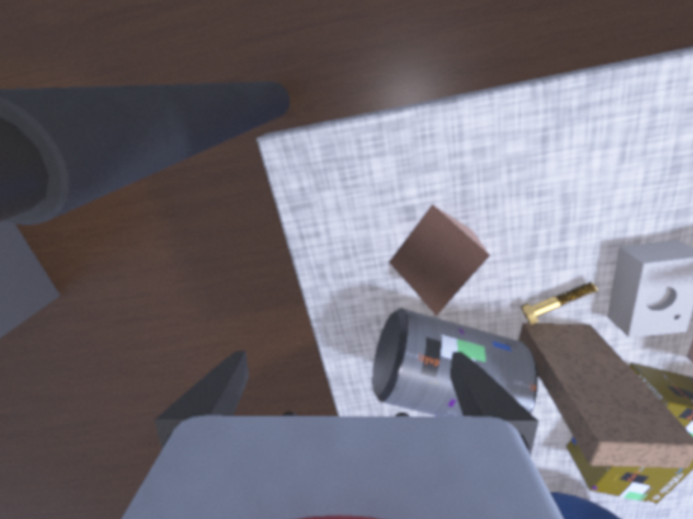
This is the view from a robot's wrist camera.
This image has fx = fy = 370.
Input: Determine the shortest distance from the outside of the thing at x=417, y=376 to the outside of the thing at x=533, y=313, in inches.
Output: 0.6
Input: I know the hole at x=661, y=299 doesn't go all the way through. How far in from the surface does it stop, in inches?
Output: 0.3
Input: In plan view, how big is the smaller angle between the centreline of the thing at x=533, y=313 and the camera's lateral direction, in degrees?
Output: 31
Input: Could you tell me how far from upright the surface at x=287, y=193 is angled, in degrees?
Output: 90
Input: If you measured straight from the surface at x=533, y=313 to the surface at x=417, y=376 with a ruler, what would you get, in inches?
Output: 4.5
